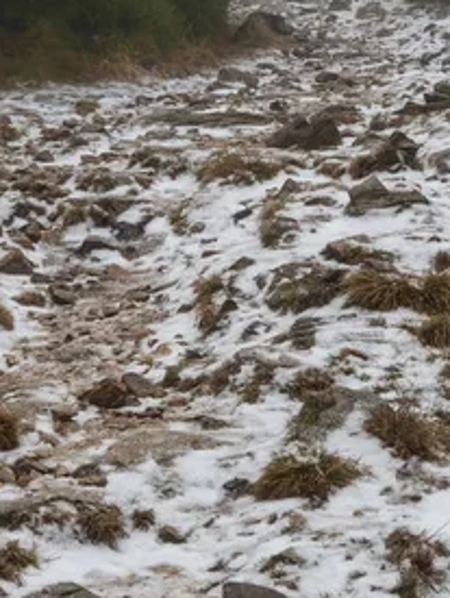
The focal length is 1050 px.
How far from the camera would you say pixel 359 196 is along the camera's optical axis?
7516 mm

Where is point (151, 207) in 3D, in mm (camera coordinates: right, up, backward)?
(-600, 743, -8542)

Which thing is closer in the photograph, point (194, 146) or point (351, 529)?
point (351, 529)

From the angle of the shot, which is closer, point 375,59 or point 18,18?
point 18,18

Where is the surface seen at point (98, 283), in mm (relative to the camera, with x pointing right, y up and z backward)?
(-857, 112, -7273)

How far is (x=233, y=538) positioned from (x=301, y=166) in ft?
16.8

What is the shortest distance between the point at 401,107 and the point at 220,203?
12.0 feet

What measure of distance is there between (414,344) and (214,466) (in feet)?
4.53

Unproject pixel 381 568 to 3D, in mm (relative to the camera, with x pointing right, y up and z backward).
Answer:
(552, -936, -3806)

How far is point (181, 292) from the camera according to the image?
6.87m

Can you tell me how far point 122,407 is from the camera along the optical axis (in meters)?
5.39

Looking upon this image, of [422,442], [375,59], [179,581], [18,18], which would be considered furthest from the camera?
[375,59]

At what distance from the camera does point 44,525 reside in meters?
4.18

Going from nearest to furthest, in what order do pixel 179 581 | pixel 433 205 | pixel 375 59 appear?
1. pixel 179 581
2. pixel 433 205
3. pixel 375 59

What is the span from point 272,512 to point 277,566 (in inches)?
18.9

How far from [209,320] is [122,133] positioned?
5.38 metres

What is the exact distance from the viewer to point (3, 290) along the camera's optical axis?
23.0ft

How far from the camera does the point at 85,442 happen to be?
4978 millimetres

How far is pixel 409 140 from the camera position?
878 centimetres

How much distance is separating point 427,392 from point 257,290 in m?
1.64

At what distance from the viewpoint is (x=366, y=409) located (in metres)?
4.87

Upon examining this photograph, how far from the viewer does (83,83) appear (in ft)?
44.4
